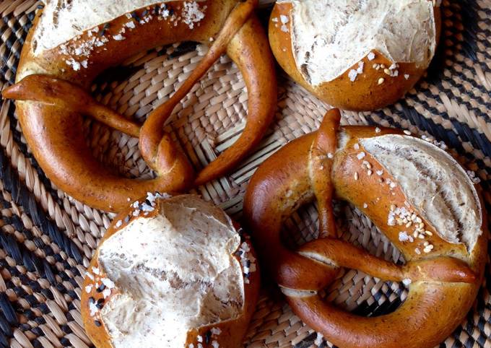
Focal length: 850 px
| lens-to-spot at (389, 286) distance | 0.504 m. |
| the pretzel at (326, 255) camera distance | 0.472 m. |
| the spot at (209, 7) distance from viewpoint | 0.492 m. |
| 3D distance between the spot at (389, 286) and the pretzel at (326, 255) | 0.056 m. |
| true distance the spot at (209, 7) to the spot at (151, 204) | 0.125 m. |
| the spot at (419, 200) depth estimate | 0.461 m. |
